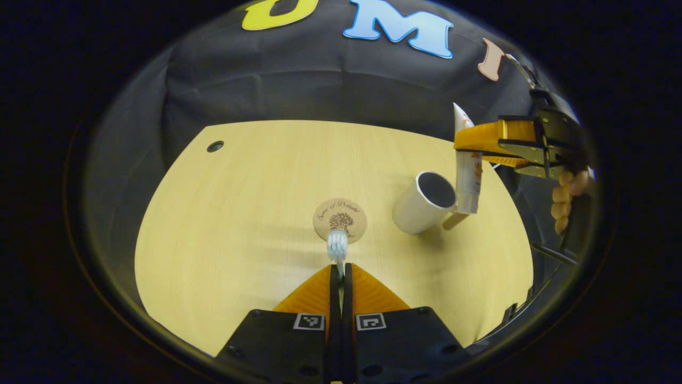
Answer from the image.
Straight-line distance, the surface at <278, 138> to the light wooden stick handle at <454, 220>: 22.0 inches.
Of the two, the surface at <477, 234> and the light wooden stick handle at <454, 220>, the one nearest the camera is the light wooden stick handle at <454, 220>.
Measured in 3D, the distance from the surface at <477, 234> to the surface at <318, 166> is 19.3 inches.
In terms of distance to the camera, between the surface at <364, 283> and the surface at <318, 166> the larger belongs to the surface at <318, 166>.
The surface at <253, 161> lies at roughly 16.7 inches from the camera.
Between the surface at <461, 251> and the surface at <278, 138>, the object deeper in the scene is the surface at <278, 138>.
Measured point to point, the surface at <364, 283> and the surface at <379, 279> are 8.0 inches apart.
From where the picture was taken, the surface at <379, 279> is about 10.6 inches away.
